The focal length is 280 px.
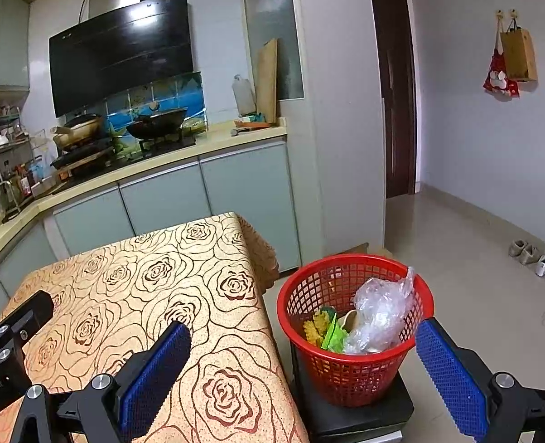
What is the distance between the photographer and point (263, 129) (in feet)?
3.943

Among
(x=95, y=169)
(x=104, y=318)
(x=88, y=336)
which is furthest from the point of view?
(x=95, y=169)

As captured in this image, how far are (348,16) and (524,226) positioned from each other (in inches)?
65.76

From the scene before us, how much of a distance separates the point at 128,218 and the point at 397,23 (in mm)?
2274

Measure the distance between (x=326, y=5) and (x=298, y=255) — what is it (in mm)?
1167

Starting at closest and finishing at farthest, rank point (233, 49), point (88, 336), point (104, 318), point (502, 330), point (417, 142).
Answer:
point (88, 336) → point (104, 318) → point (502, 330) → point (233, 49) → point (417, 142)

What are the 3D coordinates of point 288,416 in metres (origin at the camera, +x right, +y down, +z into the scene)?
(0.010, 0.172, 0.204)

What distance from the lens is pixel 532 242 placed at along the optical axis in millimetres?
1215

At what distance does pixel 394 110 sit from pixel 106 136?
2.031 metres

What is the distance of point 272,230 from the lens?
1.337 m

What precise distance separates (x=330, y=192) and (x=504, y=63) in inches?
56.85

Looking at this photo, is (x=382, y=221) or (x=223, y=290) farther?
(x=382, y=221)

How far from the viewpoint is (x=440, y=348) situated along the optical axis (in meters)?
0.078

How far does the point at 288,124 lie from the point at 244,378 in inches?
40.89

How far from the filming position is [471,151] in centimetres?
160.1

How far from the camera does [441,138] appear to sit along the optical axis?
1.850m

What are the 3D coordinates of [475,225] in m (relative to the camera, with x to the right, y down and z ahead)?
(1.440, -0.001, 1.615)

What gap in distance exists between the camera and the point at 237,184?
1.196m

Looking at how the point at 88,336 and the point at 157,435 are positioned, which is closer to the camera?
the point at 157,435

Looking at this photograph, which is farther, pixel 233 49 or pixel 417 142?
pixel 417 142

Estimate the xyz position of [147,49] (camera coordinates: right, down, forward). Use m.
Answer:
(-0.700, -0.940, 1.196)

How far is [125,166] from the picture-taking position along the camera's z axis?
104.8 cm

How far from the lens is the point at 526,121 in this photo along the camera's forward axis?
1.085 meters
